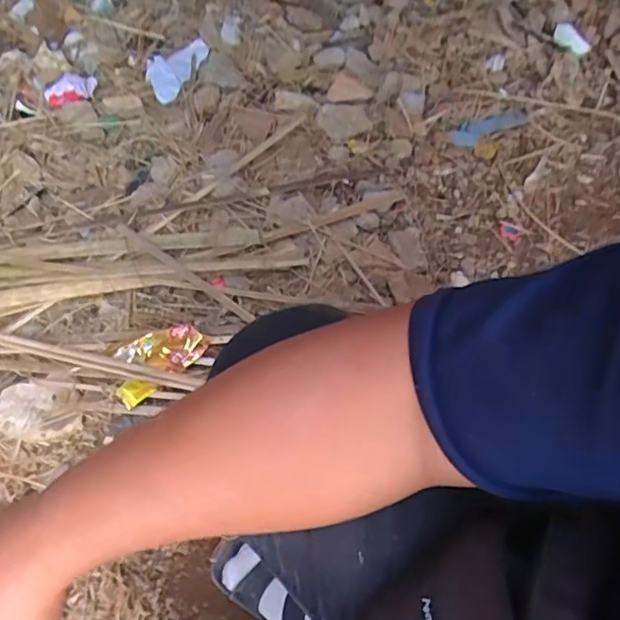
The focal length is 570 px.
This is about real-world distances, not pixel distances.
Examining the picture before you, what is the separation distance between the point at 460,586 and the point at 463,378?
11.2 cm

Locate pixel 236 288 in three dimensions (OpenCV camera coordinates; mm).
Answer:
(-117, -34, 900)

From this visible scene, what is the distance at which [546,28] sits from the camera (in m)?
1.278

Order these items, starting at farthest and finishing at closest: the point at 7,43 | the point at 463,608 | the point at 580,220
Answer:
the point at 7,43 → the point at 580,220 → the point at 463,608

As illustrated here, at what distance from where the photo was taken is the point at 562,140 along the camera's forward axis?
111.0 centimetres

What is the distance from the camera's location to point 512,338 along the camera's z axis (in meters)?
0.250

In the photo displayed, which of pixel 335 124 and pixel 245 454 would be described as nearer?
pixel 245 454

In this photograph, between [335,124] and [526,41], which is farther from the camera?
[526,41]

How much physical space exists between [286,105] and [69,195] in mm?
448

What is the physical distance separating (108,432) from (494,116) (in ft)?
3.117

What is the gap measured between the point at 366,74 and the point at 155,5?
56.9 centimetres

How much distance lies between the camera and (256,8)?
127.7cm

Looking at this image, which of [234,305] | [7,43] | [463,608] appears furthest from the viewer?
[7,43]

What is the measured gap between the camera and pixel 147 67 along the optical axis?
1.223 m

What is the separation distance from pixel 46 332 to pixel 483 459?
75.6 centimetres

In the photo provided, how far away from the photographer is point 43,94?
1.111m

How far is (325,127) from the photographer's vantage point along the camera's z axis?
1072mm

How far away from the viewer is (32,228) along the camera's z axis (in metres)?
0.960

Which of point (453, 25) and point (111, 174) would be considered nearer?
point (111, 174)

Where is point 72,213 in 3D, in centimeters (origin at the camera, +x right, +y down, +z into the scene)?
(-40.6, -16.5, 95.7)

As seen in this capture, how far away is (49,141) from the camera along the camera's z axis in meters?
1.058

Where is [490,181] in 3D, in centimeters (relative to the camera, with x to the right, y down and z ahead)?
(33.6, -23.8, 105.3)

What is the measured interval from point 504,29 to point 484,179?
460 millimetres
